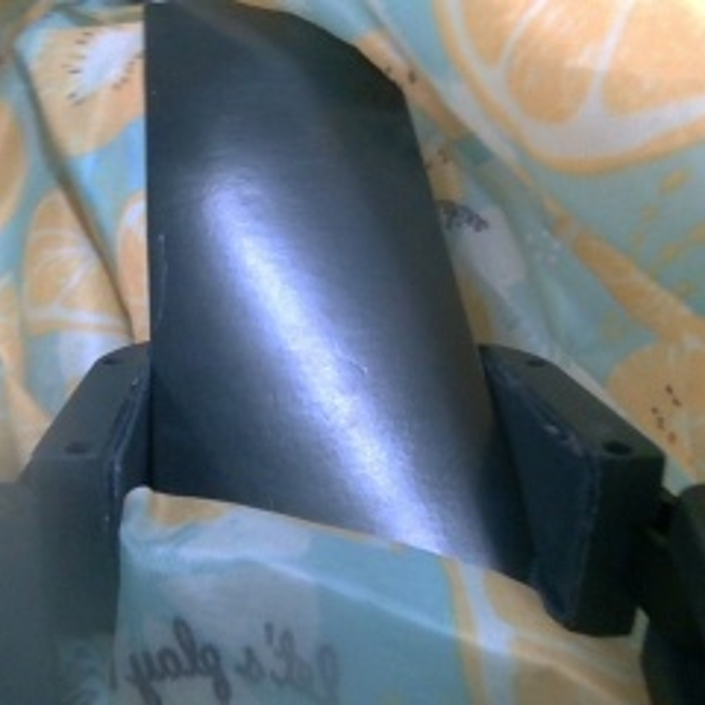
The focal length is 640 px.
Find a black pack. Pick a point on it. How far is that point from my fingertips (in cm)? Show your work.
Where the fingertips would meet: at (310, 388), depth ≈ 11.2 cm
Black pack: at (301, 265), depth ≈ 9.3 cm
Forward = object depth - fingertip depth = 9.3 - 11.2 = -1.9 cm
Right of the fingertips ≈ -0.3 cm
Down from the fingertips ≈ -1.9 cm
Total distance = √(forward² + right² + down²) = √((-1.9)² + (-0.3)² + (-1.9)²) = 2.7 cm
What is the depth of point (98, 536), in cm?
6.9
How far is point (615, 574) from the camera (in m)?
0.07
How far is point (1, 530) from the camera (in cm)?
6.1
